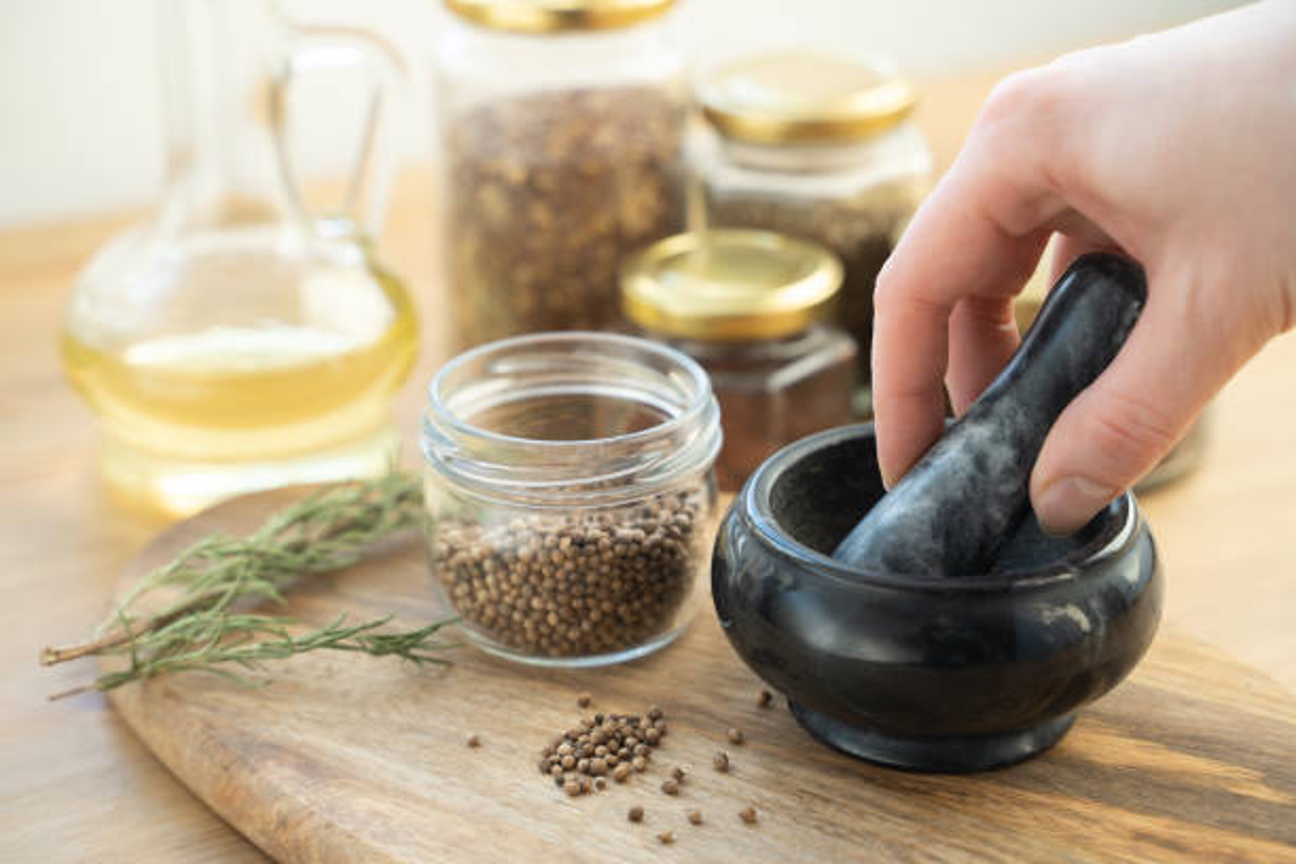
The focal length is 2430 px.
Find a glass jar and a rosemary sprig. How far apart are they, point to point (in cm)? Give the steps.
Glass jar: pixel (814, 164), depth ≈ 77.6 cm
Rosemary sprig: pixel (248, 583), depth ≈ 64.1 cm
Difference across the image ≈ 20.2 cm
Depth difference = 77.6 − 64.1 = 13.5 cm
Distance = √(difference across the image² + depth difference²) = √(20.2² + 13.5²) = 24.3 cm
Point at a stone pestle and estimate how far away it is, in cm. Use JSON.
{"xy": [1002, 433], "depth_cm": 56.7}
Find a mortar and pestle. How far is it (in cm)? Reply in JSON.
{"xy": [945, 568], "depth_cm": 57.1}
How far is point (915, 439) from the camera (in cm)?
59.8
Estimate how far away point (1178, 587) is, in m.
0.68
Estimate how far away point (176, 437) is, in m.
0.72
